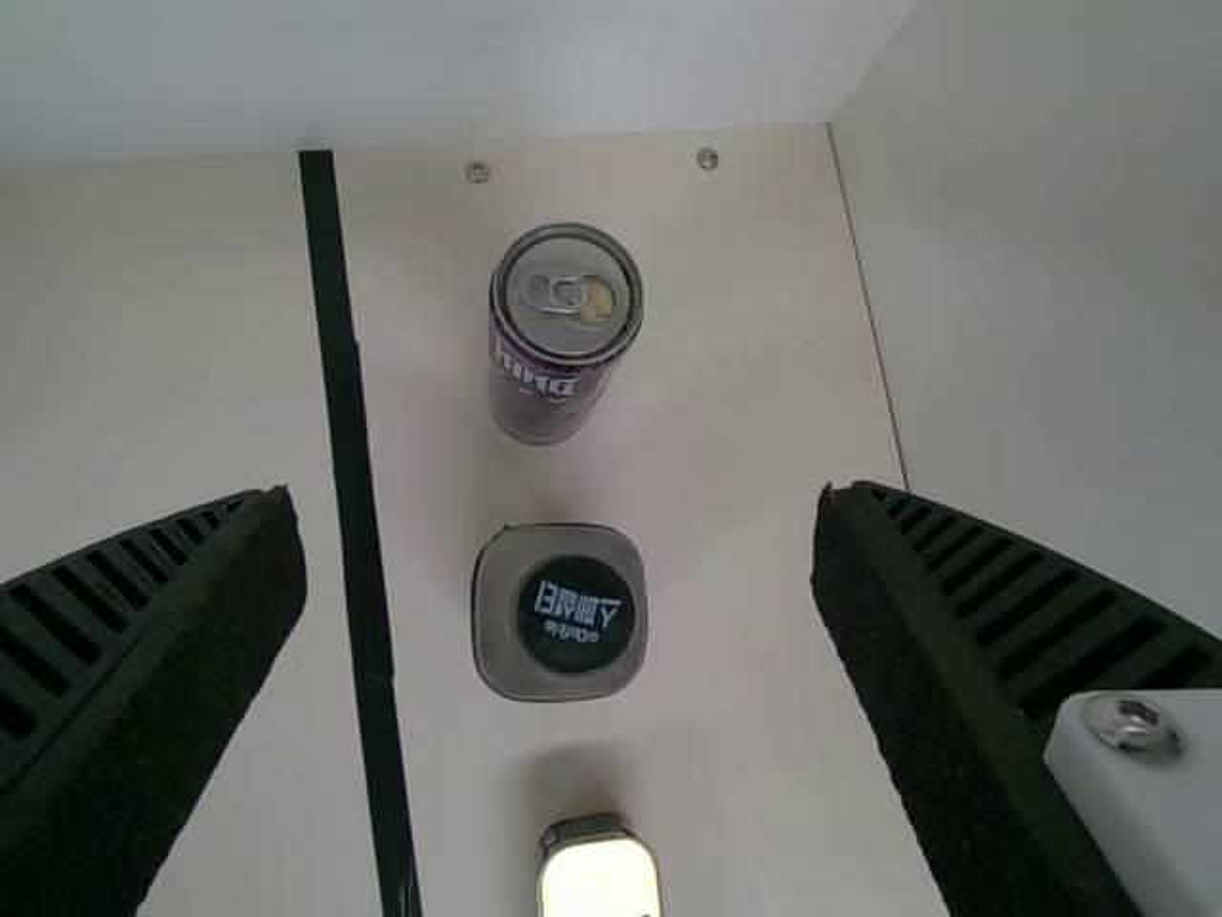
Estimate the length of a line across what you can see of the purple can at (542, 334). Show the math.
Physical span ≈ 5.3 cm
Edge pixels: (491, 334), (636, 334)
Apparent span = 636 - 491 = 145 px
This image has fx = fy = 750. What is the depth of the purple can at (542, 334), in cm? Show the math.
Distance from the camera = focal length · physical span / apparent span = 750 · 5.3 / 145 = 27.4 cm
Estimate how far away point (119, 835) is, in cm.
6.9
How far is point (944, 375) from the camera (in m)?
0.405
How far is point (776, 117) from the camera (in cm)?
46.3
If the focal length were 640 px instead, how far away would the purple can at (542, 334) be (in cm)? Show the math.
Distance from the camera = focal length · physical span / apparent span = 640 · 5.3 / 145 = 23.4 cm
